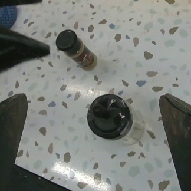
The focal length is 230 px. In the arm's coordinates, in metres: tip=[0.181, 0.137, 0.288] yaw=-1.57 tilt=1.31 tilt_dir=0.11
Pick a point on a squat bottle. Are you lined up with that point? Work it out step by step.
Squat bottle: at (110, 116)
Where the gripper would land if lowered vertically: (157, 144)
Offset right in the image: about -0.043 m
Offset up in the image: about 0.028 m
Image right, in the arm's axes = (cos(yaw), sin(yaw)) = (cos(-1.57), sin(-1.57)) = (0.001, -1.000)
Image up, in the arm's axes = (-sin(yaw), cos(yaw)) = (1.000, 0.001)
Move = offset right * image right + offset up * image up = -0.043 * (0.001, -1.000) + 0.028 * (1.000, 0.001) = (0.028, 0.043) m
Target = tip + move = (0.181, 0.137) + (0.028, 0.043) = (0.209, 0.180) m
Length of the move = sqrt(0.028^2 + 0.043^2) = 0.051 m
Lined up (within 0.02 m)? 0.051 >= 0.02, so no
